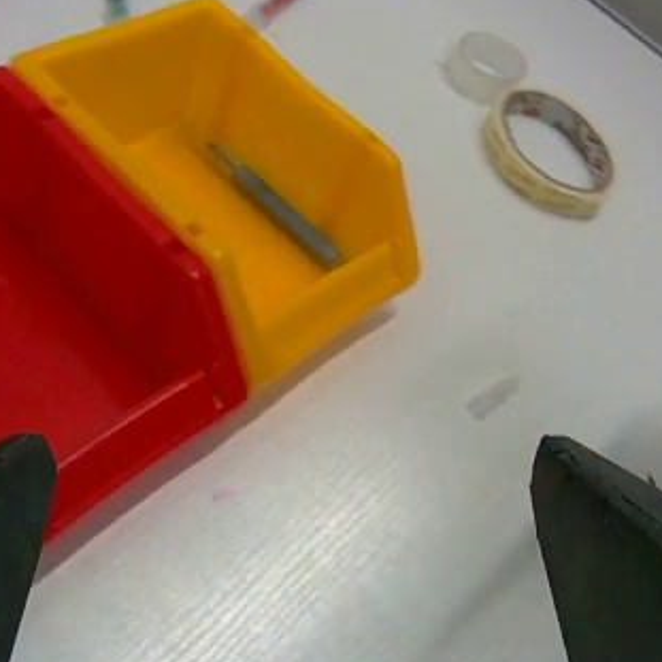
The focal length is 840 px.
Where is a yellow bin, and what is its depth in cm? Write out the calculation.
Pixel: (152, 88)
Edge pixels: (134, 19), (358, 316)
Span in pixels = sqrt((358 - 134)^2 + (316 - 19)^2) = 372 px
Real span: about 18.1 cm
Depth = focal length * real span / span in pixels = 840 * 18.1 / 372 = 40.9 cm
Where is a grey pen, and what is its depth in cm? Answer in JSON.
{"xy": [311, 241], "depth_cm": 44.5}
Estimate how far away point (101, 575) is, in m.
0.337
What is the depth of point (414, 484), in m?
0.395
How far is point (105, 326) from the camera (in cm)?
39.6
